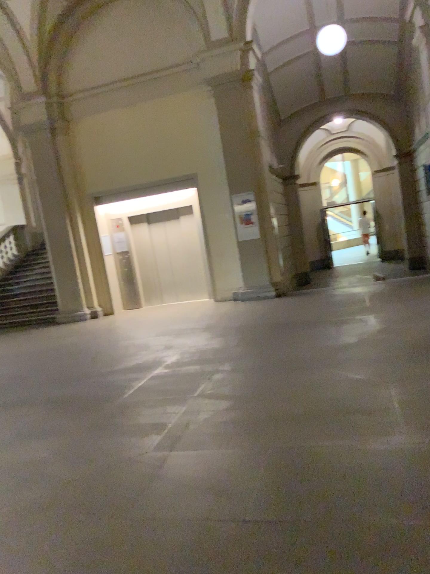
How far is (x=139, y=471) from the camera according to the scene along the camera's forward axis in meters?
2.85

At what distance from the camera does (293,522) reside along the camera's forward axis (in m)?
2.13

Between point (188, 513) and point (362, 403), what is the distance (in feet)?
5.14

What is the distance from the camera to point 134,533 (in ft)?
7.32

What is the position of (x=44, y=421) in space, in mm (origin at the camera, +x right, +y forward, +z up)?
(-1435, 3982, -1142)

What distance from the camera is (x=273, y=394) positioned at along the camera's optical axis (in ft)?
12.5

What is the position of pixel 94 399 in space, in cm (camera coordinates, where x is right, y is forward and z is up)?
(-113, 440, -105)

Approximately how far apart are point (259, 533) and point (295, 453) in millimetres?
728

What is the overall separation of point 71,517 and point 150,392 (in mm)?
1941

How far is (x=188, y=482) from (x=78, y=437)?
1.26m

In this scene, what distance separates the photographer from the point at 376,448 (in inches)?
105

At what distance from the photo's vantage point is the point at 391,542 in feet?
6.27

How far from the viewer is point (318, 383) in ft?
12.8

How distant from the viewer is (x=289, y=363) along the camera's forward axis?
460 centimetres

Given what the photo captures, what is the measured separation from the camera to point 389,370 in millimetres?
3902

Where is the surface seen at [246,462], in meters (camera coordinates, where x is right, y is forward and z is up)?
(0.18, 2.74, -1.02)
